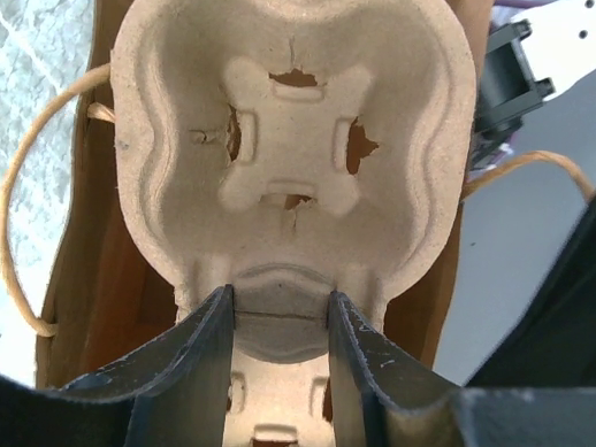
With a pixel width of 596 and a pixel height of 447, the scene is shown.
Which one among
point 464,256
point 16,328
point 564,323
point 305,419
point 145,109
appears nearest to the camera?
point 564,323

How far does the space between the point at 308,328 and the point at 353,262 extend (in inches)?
1.05

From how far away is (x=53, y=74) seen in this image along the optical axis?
41.3 centimetres

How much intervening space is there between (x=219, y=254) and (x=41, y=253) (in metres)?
0.348

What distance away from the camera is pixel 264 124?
0.163 m

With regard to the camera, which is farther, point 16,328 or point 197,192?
point 16,328

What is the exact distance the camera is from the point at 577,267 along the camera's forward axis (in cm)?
10.9

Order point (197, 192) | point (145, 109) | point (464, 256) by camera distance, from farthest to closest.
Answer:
point (464, 256), point (197, 192), point (145, 109)

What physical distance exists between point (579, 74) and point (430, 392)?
0.346 m

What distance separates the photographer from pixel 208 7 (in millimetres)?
131

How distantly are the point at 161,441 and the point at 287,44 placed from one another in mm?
114

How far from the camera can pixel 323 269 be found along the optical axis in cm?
14.8

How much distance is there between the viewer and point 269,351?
15.2 cm

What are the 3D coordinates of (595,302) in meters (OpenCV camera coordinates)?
(0.070, 0.019, 0.103)

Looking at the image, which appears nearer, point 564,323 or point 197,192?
point 564,323

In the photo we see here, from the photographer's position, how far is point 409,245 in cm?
14.1

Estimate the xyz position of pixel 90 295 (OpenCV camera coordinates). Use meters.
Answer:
(-0.103, 0.036, 0.223)

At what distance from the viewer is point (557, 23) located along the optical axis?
0.322 meters

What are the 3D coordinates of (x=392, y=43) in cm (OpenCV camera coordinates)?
(2.8, -5.2, 13.3)

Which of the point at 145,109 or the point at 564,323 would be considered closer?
the point at 564,323

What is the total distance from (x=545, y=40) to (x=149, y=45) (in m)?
0.310

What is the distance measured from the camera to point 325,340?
0.152 meters

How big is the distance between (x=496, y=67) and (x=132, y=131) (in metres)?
0.304
